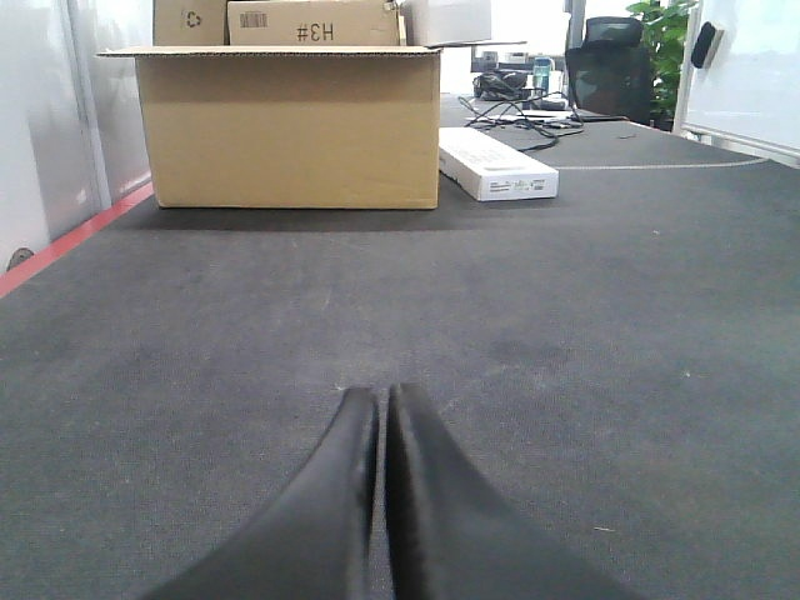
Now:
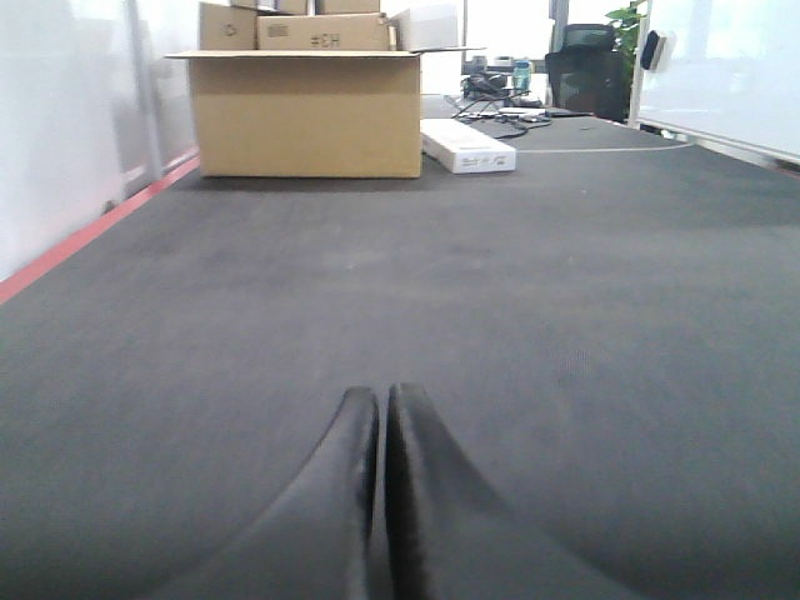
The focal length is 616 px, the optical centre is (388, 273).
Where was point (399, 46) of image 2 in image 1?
[411, 40]
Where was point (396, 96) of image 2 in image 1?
[408, 105]
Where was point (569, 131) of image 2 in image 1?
[607, 141]
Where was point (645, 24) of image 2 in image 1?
[697, 15]
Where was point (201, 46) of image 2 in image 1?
[156, 41]
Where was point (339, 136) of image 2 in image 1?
[333, 157]
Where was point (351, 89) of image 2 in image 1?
[349, 96]
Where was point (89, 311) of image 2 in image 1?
out of view
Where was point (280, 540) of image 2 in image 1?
on the gripper
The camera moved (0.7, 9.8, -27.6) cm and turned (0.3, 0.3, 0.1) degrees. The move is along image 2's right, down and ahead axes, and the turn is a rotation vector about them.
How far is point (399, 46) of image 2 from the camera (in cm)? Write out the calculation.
Same point in image 1: (411, 40)
Lens distortion: small
Without the rotation = (411, 40) rotated by (-0.3, -0.3, -0.1) degrees = (407, 44)
Disparity in x = 407 − 399 = 8 px, too small to triangulate
Depth ≈ 122.4 cm
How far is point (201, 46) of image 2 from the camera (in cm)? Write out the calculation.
Same point in image 1: (156, 41)
Lens distortion: small
Without the rotation = (156, 41) rotated by (-0.3, -0.3, -0.1) degrees = (152, 45)
Disparity in x = 152 − 201 = -49 px
Pixels from centre = 152 − 388 = -236 px
Depth = (focal length × move right − pixels from centre × move ahead) / disparity = (616 × 0.7 − (-236) × (-27.6)) / (-49) = (431.2 − 6513.6) / (-49) = -6082.4 / (-49) = 124.1 cm
